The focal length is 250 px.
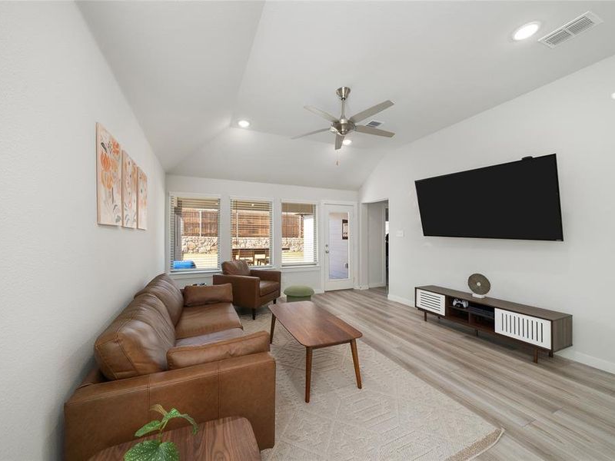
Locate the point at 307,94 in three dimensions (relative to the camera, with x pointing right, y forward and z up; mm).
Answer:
(-13, 3001, 1619)

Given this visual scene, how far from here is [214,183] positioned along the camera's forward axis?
5.03 metres

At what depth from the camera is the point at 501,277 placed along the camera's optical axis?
350 cm

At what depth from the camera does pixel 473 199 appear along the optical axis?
3547 mm

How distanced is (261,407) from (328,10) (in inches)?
104

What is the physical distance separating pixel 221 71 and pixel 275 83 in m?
0.79

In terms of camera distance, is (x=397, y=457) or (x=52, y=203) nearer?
(x=52, y=203)

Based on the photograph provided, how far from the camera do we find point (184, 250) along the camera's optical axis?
4.85 meters

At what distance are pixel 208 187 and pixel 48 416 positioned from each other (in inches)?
173

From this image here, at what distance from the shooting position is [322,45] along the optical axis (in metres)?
2.20

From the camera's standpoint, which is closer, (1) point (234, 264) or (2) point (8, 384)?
(2) point (8, 384)

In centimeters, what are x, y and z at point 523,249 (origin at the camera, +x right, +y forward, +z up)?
(265, 330, -24)

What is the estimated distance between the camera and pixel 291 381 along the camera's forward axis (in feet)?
7.81

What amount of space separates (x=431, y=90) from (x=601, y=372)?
340 centimetres

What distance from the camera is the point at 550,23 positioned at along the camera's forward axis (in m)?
2.17

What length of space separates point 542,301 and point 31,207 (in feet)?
14.7

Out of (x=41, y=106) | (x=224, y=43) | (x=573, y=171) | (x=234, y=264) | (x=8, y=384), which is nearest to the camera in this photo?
(x=8, y=384)

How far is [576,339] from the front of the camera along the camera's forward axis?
2.88 metres

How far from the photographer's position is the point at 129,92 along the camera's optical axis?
203 centimetres

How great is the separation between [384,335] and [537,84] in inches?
138

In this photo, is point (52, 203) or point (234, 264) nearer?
point (52, 203)

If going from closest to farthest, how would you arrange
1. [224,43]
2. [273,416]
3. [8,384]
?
[8,384]
[273,416]
[224,43]

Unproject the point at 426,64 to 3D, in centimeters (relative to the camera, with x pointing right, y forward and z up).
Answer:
(115, 256, 163)
